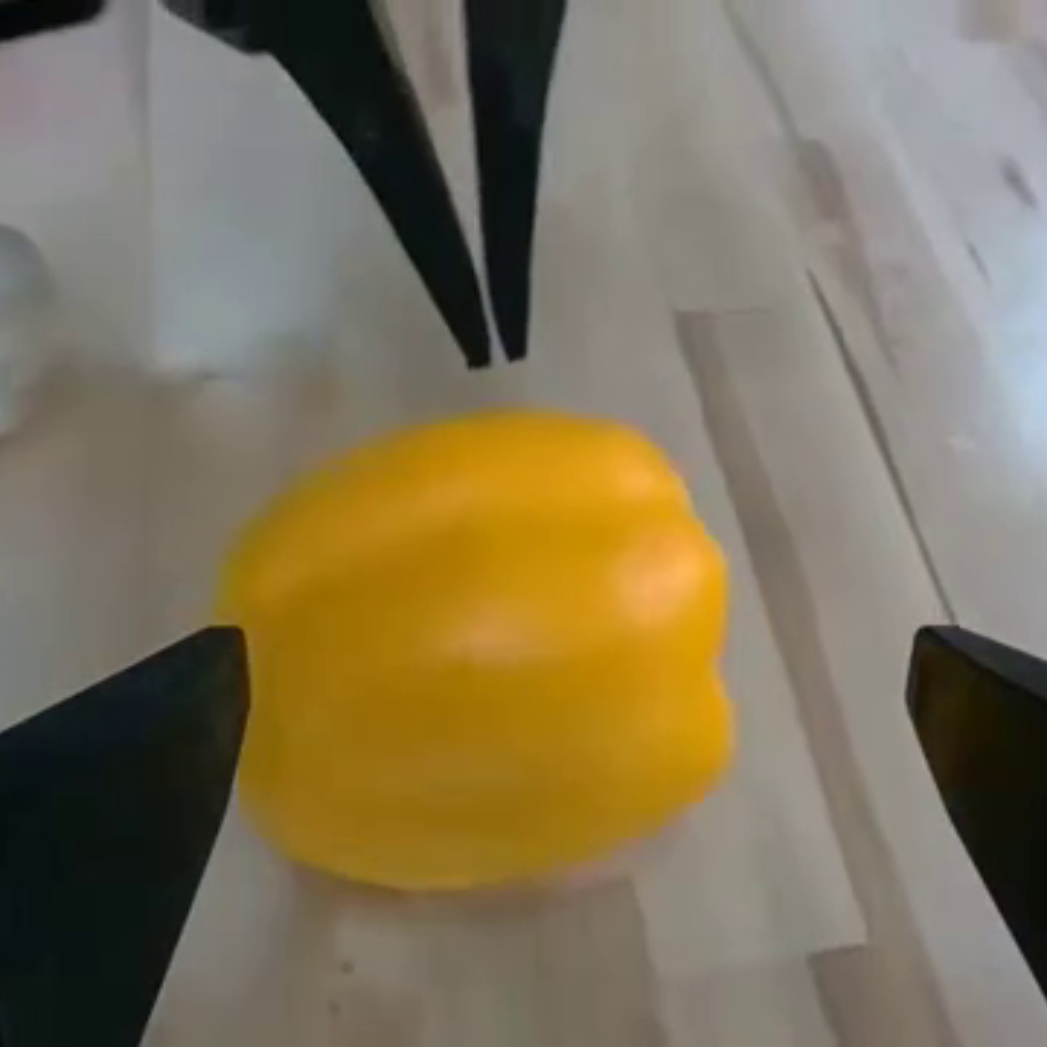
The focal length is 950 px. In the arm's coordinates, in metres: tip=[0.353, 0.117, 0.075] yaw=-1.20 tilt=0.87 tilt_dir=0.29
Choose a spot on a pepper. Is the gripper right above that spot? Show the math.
Pepper: pixel (574, 693)
Spot straight below the gripper: (575, 739)
Gap right in the picture ~ 0.000 m
Gap up in the picture ~ 0.005 m
Picture right, in the arm's axes = (cos(yaw), sin(yaw)) = (cos(-1.20), sin(-1.20)) = (0.362, -0.932)
Picture up, in the arm's axes = (-sin(yaw), cos(yaw)) = (0.932, 0.362)
Move = gap right * picture right + gap up * picture up = 0.000 * (0.362, -0.932) + 0.005 * (0.932, 0.362) = (0.005, 0.002) m
Goal = tip + move = (0.353, 0.117) + (0.005, 0.002) = (0.358, 0.119) m
Length of the move = sqrt(0.005**2 + 0.002**2) = 0.005 m
Lined up (within 0.02 m)? 0.005 < 0.02, so yes
